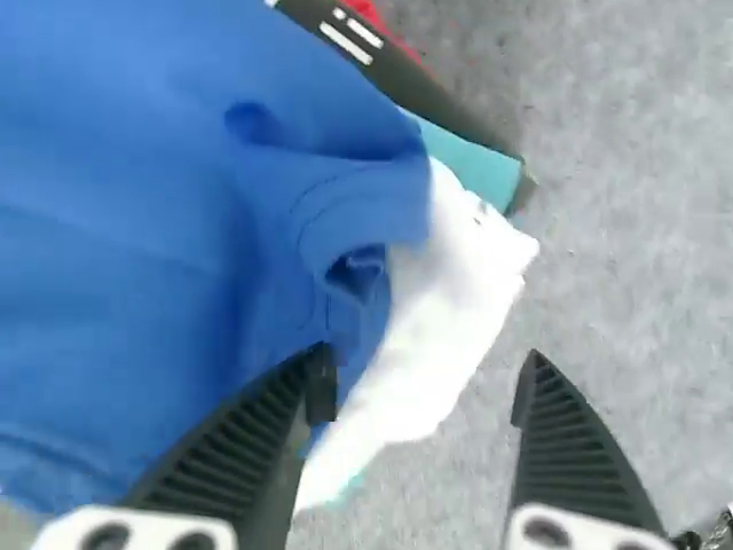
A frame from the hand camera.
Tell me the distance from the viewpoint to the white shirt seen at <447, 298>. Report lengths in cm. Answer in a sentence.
The camera is 14.1 cm from the white shirt seen at <447, 298>.
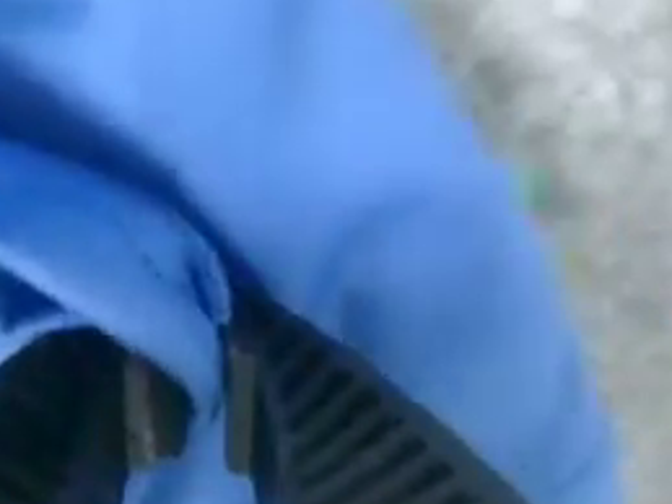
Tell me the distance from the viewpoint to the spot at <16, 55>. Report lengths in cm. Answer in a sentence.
The camera is 11.7 cm from the spot at <16, 55>.
